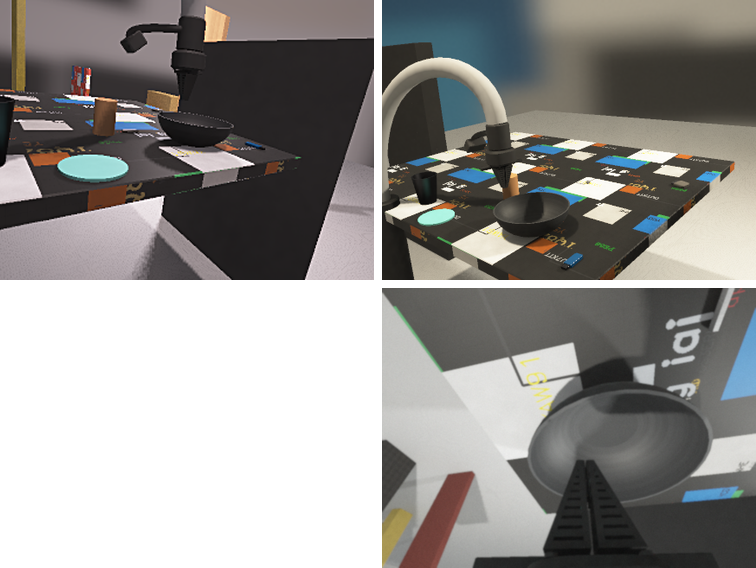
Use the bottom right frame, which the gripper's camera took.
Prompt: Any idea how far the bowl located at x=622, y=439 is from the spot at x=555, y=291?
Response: Best guess: 17.2 cm.

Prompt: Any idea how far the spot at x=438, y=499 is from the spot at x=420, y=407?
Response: Best guess: 71.9 cm.

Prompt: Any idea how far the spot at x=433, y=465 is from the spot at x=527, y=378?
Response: Best guess: 171.4 cm.

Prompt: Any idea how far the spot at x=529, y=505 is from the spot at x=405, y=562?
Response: Best guess: 101.6 cm.

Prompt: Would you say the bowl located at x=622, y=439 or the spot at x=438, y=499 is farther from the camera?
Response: The spot at x=438, y=499, I'd say.

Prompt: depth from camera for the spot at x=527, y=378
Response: Roughly 19.1 cm.

